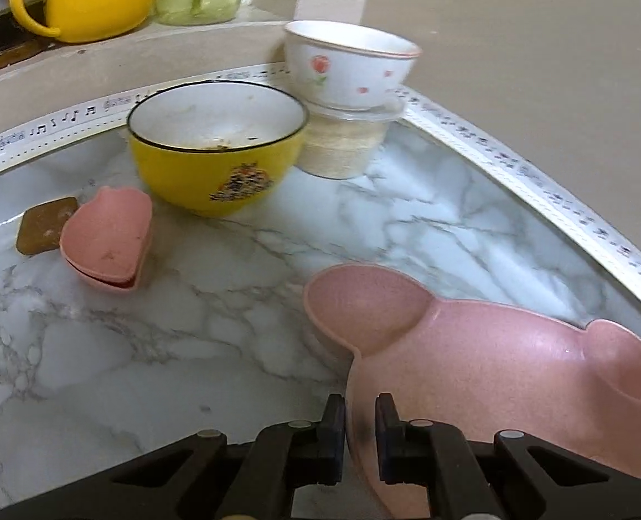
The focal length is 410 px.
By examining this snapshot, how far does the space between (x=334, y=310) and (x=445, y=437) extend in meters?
0.114

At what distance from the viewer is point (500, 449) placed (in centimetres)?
8.0

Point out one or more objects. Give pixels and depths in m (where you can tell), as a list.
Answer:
- marble counter (143, 333): 0.221 m
- yellow bowl (218, 150)
- white flowered bowl (351, 66): 0.277 m
- pink bear-shaped plate (503, 379): 0.195 m

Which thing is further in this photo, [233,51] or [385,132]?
[385,132]

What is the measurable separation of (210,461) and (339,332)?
4.73 inches

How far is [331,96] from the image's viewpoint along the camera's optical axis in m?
0.301

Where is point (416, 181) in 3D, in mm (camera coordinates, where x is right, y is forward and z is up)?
(88, 374, 74)

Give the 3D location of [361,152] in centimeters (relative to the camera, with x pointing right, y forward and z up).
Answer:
(3.4, 34.8, 9.3)

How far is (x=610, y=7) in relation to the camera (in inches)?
7.53

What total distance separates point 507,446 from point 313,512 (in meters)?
0.119

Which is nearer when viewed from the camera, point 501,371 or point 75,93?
point 501,371

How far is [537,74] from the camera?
0.856 feet

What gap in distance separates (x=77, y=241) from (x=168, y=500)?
227mm

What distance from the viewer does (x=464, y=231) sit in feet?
1.098

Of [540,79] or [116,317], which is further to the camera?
[540,79]

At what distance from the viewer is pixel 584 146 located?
0.251 m

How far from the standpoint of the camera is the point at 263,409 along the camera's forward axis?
0.198 meters

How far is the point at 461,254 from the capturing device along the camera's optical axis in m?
0.311
